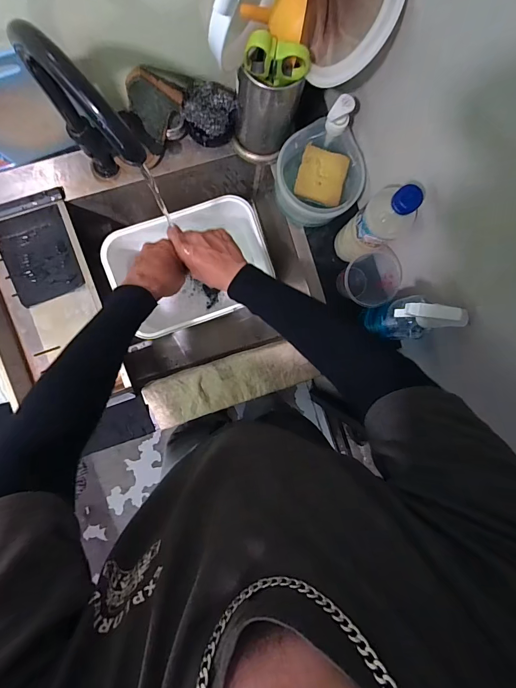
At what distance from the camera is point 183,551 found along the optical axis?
0.258 m

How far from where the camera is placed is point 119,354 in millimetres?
426

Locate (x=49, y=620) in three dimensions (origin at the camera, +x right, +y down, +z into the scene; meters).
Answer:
(-0.123, 0.164, 0.205)

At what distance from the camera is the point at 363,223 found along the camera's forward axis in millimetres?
489

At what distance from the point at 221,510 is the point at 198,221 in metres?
0.554

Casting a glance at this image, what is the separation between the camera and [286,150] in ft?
1.798

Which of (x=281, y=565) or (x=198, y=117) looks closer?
(x=281, y=565)

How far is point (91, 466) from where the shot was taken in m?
1.491

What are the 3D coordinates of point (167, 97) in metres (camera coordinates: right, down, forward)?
(-0.132, -0.358, 0.502)

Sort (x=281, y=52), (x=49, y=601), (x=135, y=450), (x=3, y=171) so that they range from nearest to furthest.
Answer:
1. (x=49, y=601)
2. (x=281, y=52)
3. (x=3, y=171)
4. (x=135, y=450)

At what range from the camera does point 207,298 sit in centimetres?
73.4

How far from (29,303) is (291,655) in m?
0.672

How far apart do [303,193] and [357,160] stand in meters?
0.099

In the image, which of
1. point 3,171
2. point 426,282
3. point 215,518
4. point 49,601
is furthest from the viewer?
point 3,171

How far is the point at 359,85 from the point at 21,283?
2.137 ft

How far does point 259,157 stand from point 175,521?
580 mm

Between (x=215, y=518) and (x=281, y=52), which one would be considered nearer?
(x=215, y=518)

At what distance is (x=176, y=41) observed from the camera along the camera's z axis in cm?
48.8

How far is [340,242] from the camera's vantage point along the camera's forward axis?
588 millimetres

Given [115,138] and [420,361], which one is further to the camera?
[420,361]

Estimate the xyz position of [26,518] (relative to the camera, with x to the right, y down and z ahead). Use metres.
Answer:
(-0.169, 0.128, 0.253)

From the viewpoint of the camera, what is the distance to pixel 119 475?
4.932 ft

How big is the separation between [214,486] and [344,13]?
0.531 metres
